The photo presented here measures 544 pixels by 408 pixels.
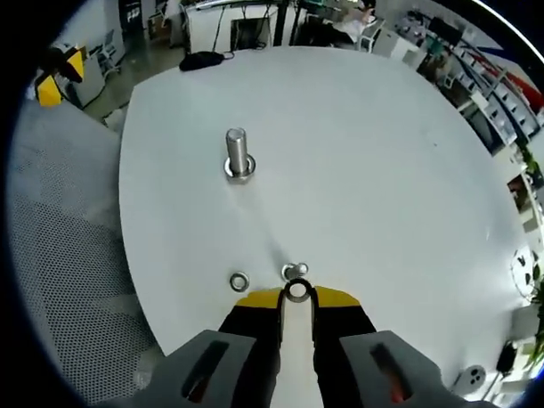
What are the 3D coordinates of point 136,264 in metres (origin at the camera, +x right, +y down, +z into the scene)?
(-0.161, 0.069, 0.172)

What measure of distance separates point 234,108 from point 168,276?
0.866ft

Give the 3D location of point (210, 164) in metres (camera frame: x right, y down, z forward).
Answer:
(-0.080, -0.051, 0.232)

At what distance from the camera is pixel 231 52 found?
39.7 cm

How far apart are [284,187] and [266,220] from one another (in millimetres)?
47

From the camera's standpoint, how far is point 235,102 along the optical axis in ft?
0.942

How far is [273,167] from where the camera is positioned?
0.769 ft

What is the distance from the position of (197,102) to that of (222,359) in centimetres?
35.8

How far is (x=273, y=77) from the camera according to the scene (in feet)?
1.098

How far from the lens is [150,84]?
0.328m

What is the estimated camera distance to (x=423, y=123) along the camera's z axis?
0.336 m

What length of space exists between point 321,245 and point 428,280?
0.576 ft

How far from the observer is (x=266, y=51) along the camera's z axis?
0.410 m

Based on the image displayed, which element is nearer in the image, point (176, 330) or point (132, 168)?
point (176, 330)

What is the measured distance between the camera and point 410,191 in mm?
238

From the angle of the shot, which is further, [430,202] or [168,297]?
[430,202]

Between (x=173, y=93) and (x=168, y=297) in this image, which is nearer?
(x=168, y=297)

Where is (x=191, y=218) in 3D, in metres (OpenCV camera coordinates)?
(-0.091, 0.016, 0.200)

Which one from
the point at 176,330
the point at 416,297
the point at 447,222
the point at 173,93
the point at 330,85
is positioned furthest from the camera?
the point at 330,85

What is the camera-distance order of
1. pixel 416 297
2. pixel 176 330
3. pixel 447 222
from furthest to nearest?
pixel 447 222 > pixel 416 297 > pixel 176 330

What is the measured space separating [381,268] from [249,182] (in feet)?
0.624

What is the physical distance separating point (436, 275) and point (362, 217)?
6.25 inches

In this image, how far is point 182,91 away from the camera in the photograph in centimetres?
30.5
